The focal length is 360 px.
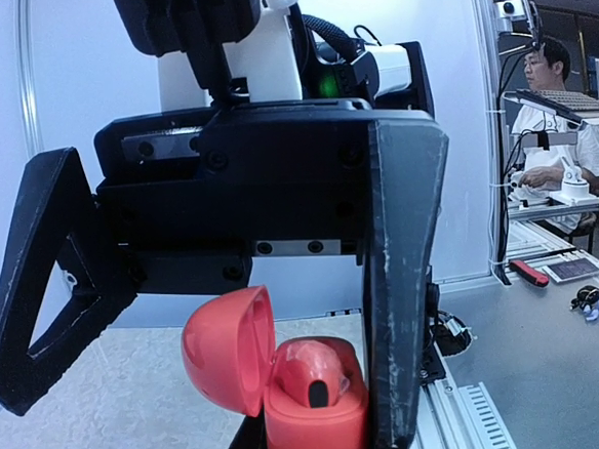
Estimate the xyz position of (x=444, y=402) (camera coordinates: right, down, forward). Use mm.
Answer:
(194, 240, 421)

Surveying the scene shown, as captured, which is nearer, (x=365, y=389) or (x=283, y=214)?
(x=365, y=389)

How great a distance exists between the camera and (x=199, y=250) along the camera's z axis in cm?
12.6

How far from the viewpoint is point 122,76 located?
0.661 metres

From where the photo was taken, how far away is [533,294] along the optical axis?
616mm

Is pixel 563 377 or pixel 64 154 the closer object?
pixel 64 154

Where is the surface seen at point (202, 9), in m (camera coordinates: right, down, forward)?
(-0.023, -0.051, 0.074)

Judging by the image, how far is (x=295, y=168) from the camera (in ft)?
0.338

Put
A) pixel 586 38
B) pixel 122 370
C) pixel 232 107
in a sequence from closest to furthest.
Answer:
pixel 232 107 < pixel 122 370 < pixel 586 38

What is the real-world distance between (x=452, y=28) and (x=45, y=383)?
2.550ft

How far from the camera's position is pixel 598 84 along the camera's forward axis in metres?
2.818

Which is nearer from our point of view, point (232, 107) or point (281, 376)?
point (281, 376)

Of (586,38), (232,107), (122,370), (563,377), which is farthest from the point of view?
(586,38)

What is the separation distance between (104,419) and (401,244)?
59.8 centimetres

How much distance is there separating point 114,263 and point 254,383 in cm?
8.1

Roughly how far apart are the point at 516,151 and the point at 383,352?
29.48 inches

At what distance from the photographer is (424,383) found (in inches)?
18.36

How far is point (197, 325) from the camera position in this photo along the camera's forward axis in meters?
0.072

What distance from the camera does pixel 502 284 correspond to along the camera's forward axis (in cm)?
68.5

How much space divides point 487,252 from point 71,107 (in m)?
0.998

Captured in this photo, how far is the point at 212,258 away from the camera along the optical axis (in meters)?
0.125

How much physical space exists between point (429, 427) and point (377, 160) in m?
0.432

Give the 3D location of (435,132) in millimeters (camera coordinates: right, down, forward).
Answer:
(35, -24, 87)
